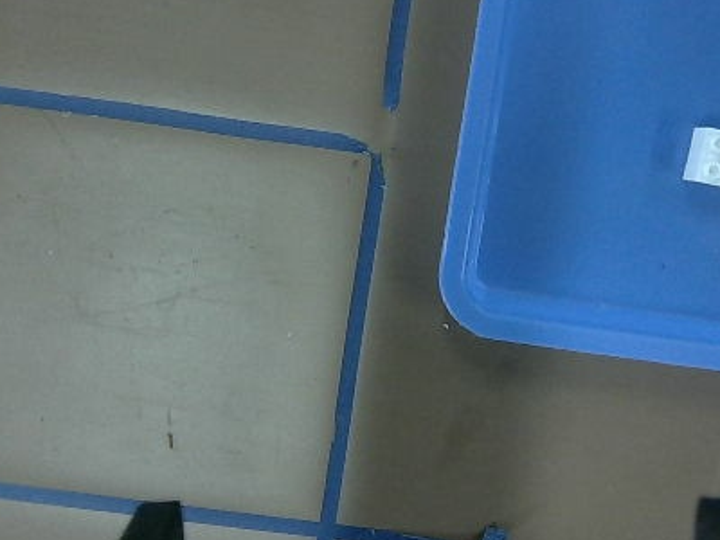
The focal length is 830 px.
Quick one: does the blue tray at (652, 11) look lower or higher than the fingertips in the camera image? Higher.
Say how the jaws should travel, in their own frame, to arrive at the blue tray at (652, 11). Right by 15.0 centimetres, up by 13.8 centimetres, forward by 35.2 centimetres.
